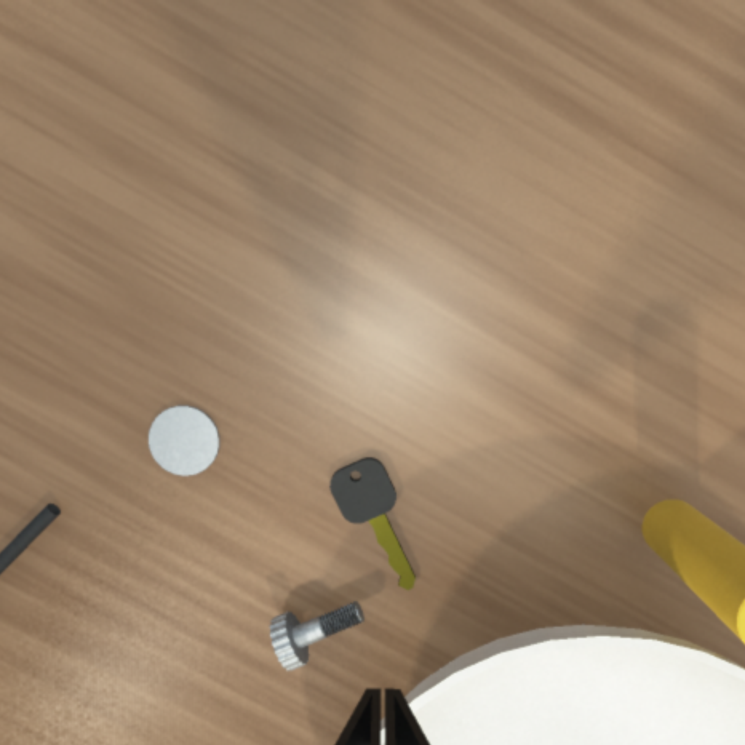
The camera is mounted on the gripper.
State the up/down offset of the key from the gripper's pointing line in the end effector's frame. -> 22 mm up
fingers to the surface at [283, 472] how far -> 102 mm
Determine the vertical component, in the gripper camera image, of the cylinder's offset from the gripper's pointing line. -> 22 mm up
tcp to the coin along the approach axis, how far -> 87 mm
